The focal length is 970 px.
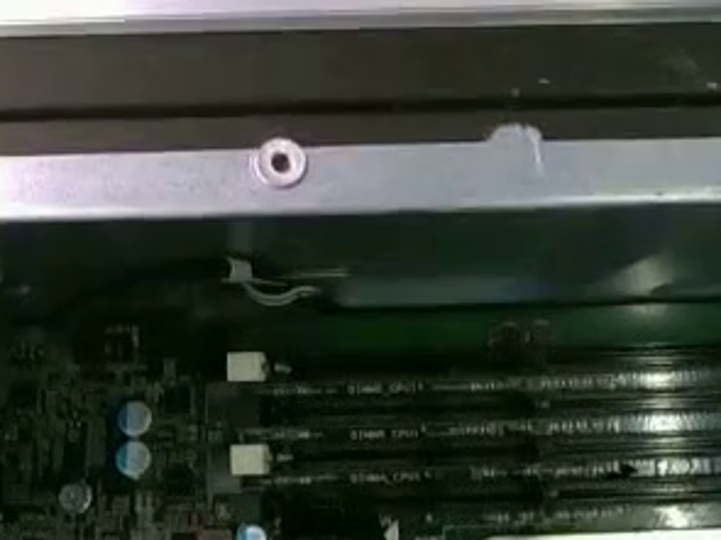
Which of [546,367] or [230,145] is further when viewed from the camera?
[546,367]

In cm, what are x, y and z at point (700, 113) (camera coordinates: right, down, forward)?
(3.3, -1.6, 9.8)

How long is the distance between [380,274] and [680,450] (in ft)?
0.274

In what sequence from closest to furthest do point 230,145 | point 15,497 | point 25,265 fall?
point 230,145 < point 25,265 < point 15,497

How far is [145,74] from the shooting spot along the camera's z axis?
0.093 m

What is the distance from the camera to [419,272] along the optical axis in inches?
8.97

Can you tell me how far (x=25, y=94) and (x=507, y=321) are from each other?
0.169 meters

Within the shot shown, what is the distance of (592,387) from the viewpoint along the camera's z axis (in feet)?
0.796

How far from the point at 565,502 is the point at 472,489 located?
0.071 feet

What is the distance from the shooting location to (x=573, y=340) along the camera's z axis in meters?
0.245

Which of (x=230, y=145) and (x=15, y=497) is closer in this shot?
(x=230, y=145)

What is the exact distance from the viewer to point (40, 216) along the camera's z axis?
0.298ft

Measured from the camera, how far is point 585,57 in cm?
9.7

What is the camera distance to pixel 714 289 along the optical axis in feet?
0.800

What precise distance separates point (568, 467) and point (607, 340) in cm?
3.2

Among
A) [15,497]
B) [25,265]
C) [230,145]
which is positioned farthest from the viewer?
[15,497]

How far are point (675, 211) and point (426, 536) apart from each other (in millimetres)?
152

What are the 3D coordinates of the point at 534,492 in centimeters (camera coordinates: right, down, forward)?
(4.0, 5.1, 23.8)

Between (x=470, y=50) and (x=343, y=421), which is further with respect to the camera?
(x=343, y=421)

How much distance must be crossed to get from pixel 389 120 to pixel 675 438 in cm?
17.2

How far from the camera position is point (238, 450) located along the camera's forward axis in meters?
0.216

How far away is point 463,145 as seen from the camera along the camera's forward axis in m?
0.095

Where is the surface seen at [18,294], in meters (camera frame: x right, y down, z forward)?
(-0.066, 0.005, 0.183)
